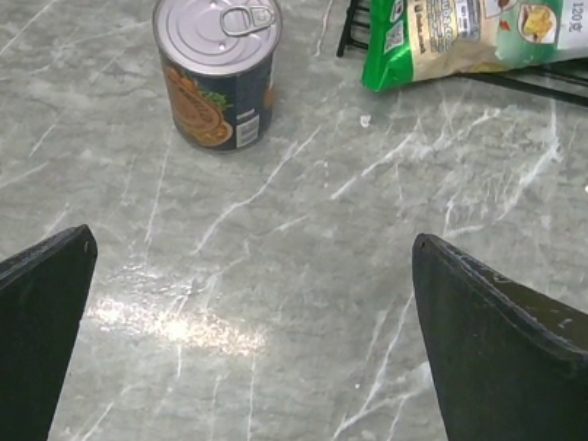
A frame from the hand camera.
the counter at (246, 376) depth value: 36.6 centimeters.
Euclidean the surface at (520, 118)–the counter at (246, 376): 28.1 centimeters.
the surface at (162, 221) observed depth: 39.1 centimeters.
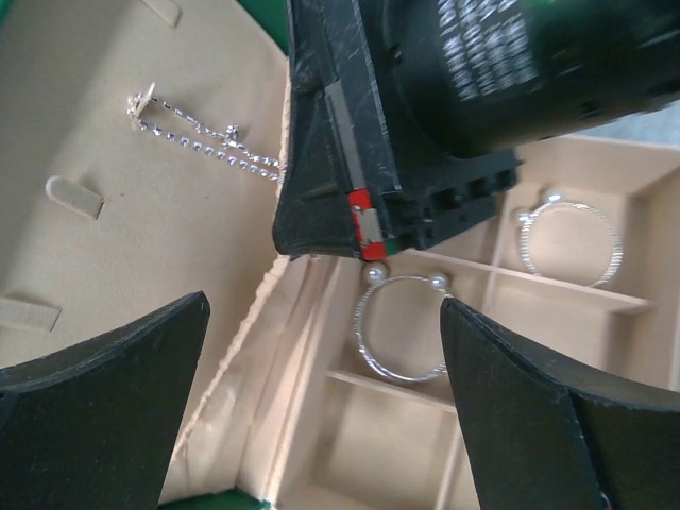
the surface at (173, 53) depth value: 15.8 centimeters.
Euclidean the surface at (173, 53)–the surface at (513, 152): 13.2 centimeters.
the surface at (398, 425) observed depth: 25.7 centimeters.
